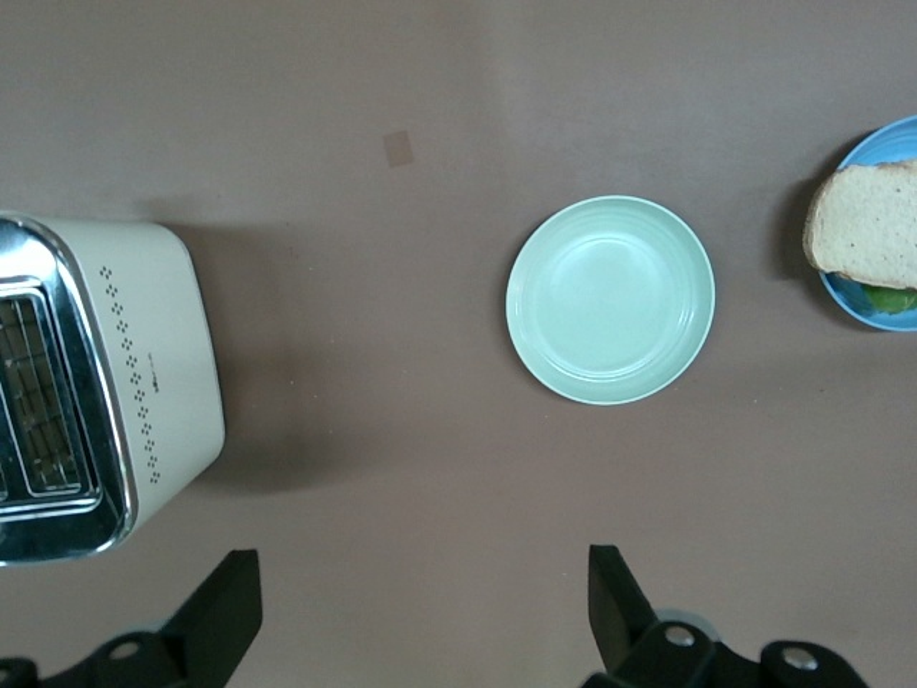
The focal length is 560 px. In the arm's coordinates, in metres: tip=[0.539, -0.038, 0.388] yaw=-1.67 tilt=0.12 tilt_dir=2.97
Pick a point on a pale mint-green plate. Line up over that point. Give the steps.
Pale mint-green plate: at (609, 293)
Going straight down, the gripper lands at: (456, 331)
Error right in the picture: about 0.150 m
Error up in the picture: about 0.037 m
Picture right, in the arm's axes = (cos(yaw), sin(yaw)) = (cos(-1.67), sin(-1.67)) = (-0.099, -0.995)
Picture up, in the arm's axes = (-sin(yaw), cos(yaw)) = (0.995, -0.099)
Move = error right * picture right + error up * picture up = 0.150 * (-0.099, -0.995) + 0.037 * (0.995, -0.099) = (0.022, -0.153) m
Target = tip + move = (0.539, -0.038) + (0.022, -0.153) = (0.561, -0.191) m
Length of the move = sqrt(0.022^2 + (-0.153)^2) = 0.155 m
Lined up before moving (within 0.02 m)? 0.155 >= 0.02, so no
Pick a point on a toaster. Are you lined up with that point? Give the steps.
Toaster: at (112, 409)
Going straight down, the gripper lands at: (456, 331)
Error right in the picture: about -0.237 m
Error up in the picture: about -0.020 m
Picture right, in the arm's axes = (cos(yaw), sin(yaw)) = (cos(-1.67), sin(-1.67)) = (-0.099, -0.995)
Picture up, in the arm's axes = (-sin(yaw), cos(yaw)) = (0.995, -0.099)
Move = error right * picture right + error up * picture up = -0.237 * (-0.099, -0.995) + (-0.020) * (0.995, -0.099) = (0.004, 0.238) m
Target = tip + move = (0.539, -0.038) + (0.004, 0.238) = (0.543, 0.200) m
Length of the move = sqrt(0.004^2 + 0.238^2) = 0.238 m
Lined up (within 0.02 m)? 0.238 >= 0.02, so no
